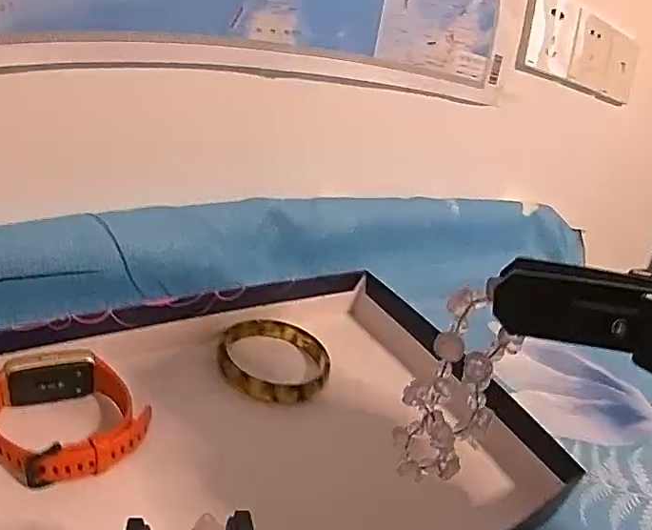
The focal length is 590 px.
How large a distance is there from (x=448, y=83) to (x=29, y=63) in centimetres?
32.9

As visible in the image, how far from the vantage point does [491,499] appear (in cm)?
26.7

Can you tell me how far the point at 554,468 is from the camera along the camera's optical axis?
26.8 cm

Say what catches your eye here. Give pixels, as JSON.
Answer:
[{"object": "clear bead bracelet", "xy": [443, 406]}]

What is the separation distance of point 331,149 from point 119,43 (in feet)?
0.587

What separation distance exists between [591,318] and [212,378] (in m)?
0.195

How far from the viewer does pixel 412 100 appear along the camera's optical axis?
0.463 metres

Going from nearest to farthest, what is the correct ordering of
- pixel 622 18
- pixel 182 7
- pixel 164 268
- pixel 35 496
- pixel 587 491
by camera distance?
pixel 35 496
pixel 587 491
pixel 182 7
pixel 164 268
pixel 622 18

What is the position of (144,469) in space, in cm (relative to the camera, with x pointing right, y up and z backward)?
(-7.5, -8.5, -22.6)

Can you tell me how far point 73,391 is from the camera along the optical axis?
245 millimetres

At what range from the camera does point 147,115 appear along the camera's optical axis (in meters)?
0.337

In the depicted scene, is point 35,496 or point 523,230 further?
point 523,230

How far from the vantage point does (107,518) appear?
0.650 ft

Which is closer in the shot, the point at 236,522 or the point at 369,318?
the point at 236,522

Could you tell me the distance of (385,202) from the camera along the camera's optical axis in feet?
1.575

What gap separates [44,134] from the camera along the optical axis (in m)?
0.303

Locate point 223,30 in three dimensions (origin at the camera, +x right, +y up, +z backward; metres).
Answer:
(-0.056, 0.147, -0.342)

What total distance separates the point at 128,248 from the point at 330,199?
0.168m
